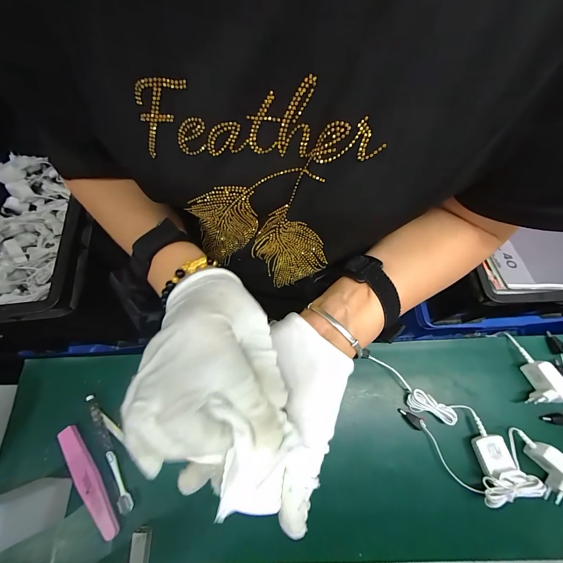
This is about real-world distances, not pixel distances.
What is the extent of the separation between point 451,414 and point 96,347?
0.791 meters

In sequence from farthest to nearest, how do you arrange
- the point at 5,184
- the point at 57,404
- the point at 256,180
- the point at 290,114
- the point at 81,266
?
the point at 5,184
the point at 57,404
the point at 81,266
the point at 256,180
the point at 290,114

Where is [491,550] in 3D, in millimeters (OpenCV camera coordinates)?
(284, 365, 362)

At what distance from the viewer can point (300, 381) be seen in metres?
0.189

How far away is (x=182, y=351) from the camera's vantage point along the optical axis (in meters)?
0.165

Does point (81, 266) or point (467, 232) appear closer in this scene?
point (467, 232)

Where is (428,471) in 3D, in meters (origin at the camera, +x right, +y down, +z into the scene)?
(0.226, 0.293, 0.412)

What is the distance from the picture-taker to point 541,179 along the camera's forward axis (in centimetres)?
19.0

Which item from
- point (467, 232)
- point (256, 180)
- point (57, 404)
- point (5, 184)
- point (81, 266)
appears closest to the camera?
point (256, 180)

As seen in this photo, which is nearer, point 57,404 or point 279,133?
point 279,133

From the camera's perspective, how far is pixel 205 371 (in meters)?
0.162

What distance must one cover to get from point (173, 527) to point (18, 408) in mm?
338

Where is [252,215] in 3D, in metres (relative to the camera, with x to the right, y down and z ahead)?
(-0.023, -0.051, 0.207)

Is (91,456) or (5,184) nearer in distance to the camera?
(91,456)

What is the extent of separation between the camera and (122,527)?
1.303 feet

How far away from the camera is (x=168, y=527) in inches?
16.29

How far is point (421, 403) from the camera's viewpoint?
0.426 meters

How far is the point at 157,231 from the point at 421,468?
19.67 inches

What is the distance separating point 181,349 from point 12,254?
69.8 centimetres

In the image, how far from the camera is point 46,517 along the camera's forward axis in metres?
0.370

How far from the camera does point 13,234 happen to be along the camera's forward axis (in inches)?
24.73

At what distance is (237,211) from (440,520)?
19.88 inches

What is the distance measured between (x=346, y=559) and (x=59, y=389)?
535mm
